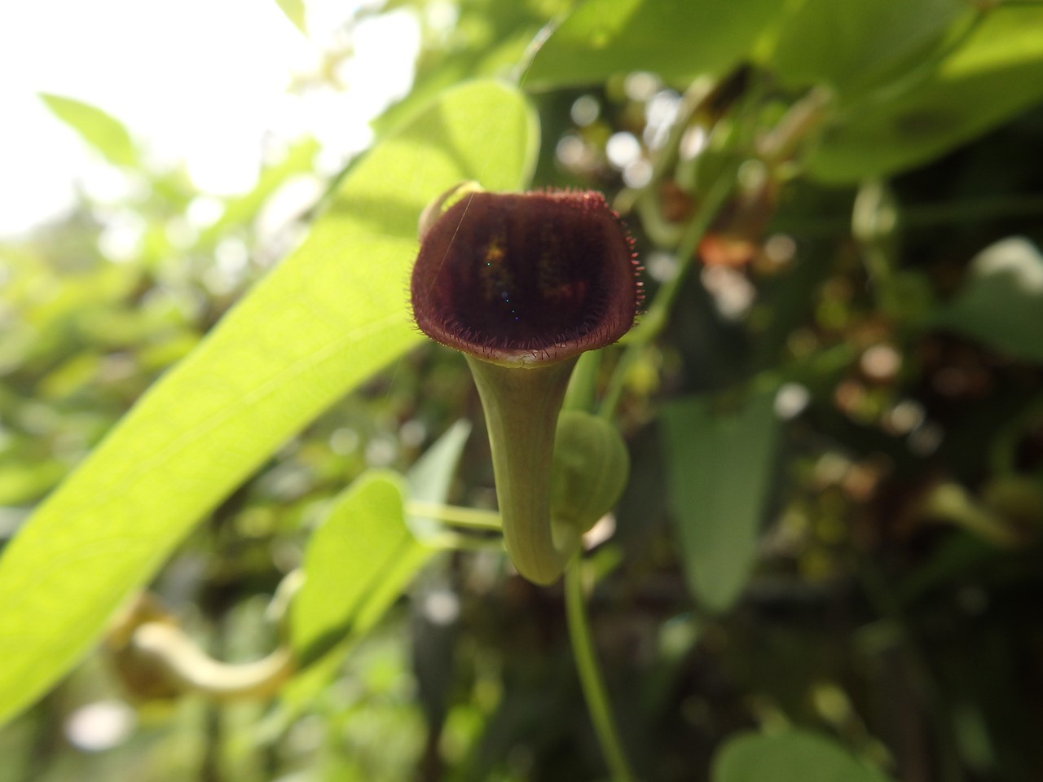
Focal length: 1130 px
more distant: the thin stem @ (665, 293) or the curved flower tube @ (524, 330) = the thin stem
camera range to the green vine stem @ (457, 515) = 136 mm
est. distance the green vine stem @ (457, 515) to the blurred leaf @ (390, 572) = 13 mm
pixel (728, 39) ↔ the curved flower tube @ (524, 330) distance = 50 mm
